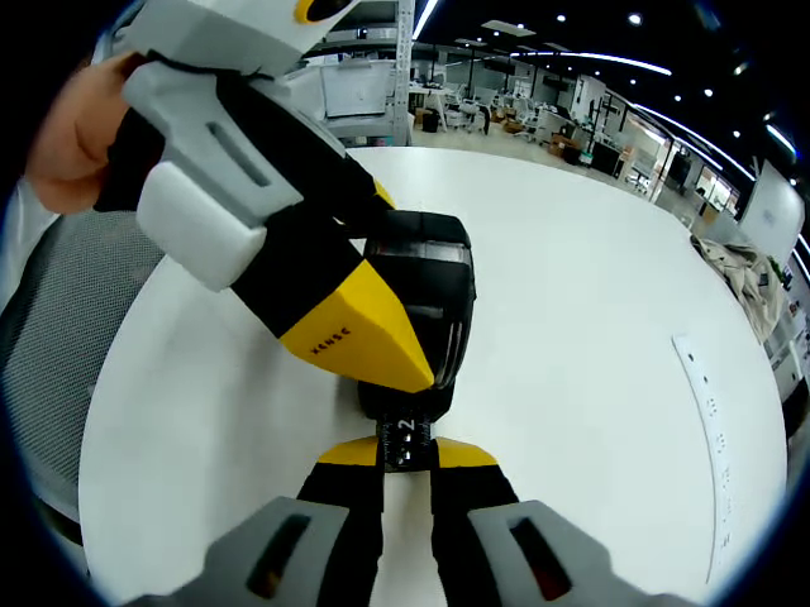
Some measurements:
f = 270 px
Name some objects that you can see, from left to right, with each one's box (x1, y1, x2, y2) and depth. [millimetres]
1. white office chair: [444, 110, 467, 129], 3490 mm
2. white office chair: [459, 100, 486, 133], 3522 mm
3. cardboard box: [502, 119, 524, 134], 3707 mm
4. white office chair: [514, 97, 540, 143], 3577 mm
5. cardboard box: [549, 134, 581, 158], 3208 mm

